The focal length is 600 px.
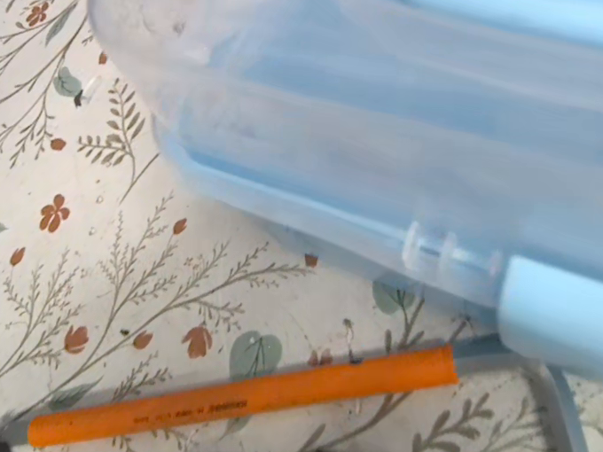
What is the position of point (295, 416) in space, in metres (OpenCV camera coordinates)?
(-0.002, 0.058, 0.213)

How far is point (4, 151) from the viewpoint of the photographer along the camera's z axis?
0.309 metres

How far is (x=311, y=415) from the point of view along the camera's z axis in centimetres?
21.2

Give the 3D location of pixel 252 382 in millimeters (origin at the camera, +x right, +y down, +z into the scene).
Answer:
(-16, 48, 213)

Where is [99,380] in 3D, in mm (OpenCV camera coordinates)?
(-77, 54, 244)

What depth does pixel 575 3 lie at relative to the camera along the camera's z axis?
0.327 feet

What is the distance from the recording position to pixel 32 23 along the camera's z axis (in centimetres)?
34.1

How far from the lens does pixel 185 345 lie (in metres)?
0.236

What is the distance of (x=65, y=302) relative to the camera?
26.3 cm

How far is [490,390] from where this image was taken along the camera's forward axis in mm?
195

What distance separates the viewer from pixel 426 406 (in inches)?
7.86

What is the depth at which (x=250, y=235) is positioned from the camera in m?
0.243
